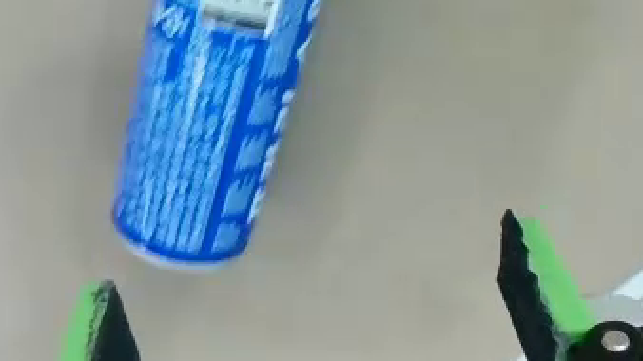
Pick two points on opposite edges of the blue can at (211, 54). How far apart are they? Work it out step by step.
Actual size ≈ 5.1 cm
Opposite edges: (145, 36), (297, 78)
Size in the image = √((297 - 145)² + (78 - 36)²) = 158 px
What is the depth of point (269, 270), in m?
0.289
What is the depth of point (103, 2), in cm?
25.0
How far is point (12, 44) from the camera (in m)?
0.256
